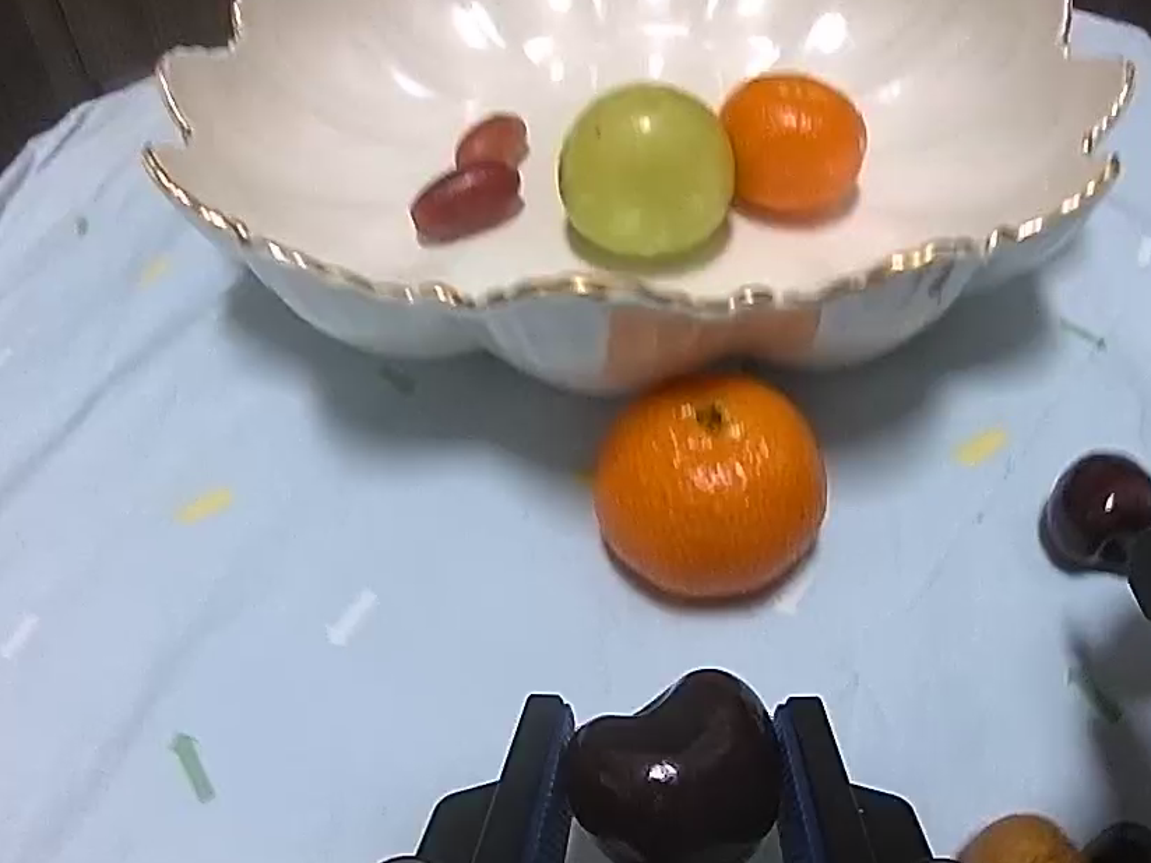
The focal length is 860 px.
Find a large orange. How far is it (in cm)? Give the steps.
Location: (710, 485)
Edges: (594, 502), (826, 476)
Span in pixels = √((826 − 594)² + (502 − 476)²) = 233 px
Real span ≈ 4.7 cm
Distance from the camera = focal length × real span ÷ span in pixels = 860 × 4.7 ÷ 233 = 17.3 cm
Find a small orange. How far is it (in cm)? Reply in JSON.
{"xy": [792, 141], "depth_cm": 22.4}
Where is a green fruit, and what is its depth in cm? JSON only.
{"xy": [647, 186], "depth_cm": 21.1}
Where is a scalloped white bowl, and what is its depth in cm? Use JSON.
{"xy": [348, 113], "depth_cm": 26.2}
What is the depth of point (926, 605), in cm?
18.2
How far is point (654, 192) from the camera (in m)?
0.211
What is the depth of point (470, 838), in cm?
8.4
